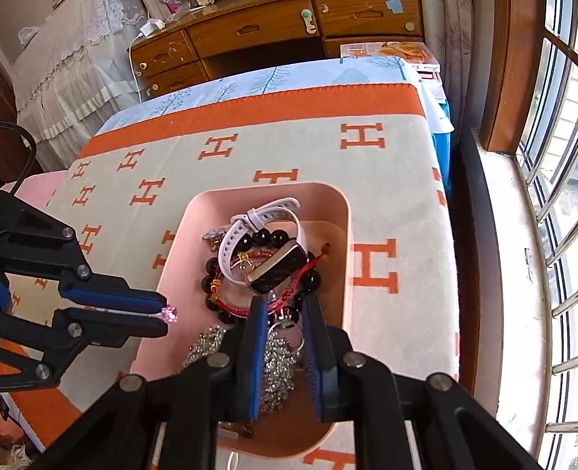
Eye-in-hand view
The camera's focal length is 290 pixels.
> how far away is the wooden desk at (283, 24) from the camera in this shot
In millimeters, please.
Approx. 762 mm
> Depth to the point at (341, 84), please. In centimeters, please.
Approx. 35.3 cm
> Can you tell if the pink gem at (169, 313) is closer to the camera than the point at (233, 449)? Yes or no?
No
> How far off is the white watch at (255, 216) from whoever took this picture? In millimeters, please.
Approx. 208 mm
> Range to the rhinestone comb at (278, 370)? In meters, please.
Approx. 0.163 m
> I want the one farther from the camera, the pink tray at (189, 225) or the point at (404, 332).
The pink tray at (189, 225)
